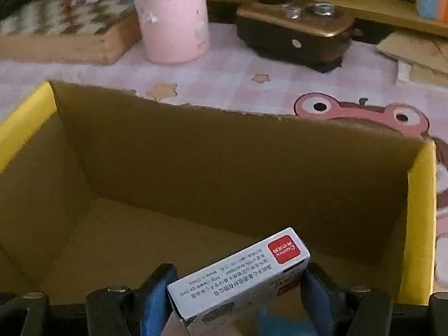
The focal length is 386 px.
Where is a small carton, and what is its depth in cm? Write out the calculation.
Pixel: (238, 281)
Opposite edges: (176, 313), (308, 250)
Apparent size = sqrt((308 - 176)^2 + (313 - 250)^2) = 146 px
Real size ≈ 5.0 cm
Depth = focal length * real size / apparent size = 386 * 5.0 / 146 = 13.2 cm
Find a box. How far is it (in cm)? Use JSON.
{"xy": [423, 199], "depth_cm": 15.3}
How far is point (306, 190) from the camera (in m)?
0.220
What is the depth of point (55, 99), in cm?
23.8
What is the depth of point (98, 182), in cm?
29.6
